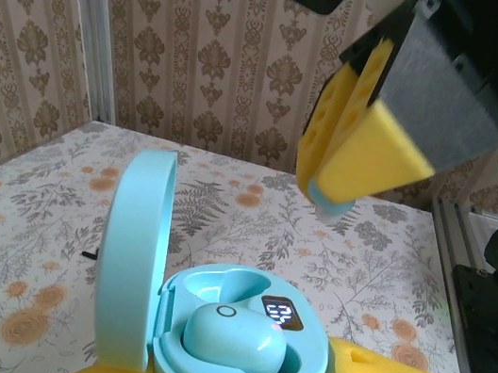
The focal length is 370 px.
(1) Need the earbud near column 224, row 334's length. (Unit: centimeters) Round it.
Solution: 2
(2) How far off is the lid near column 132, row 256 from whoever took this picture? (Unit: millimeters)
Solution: 56
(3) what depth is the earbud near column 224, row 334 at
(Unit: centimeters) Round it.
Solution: 7
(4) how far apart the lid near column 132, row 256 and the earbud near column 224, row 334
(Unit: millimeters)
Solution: 25
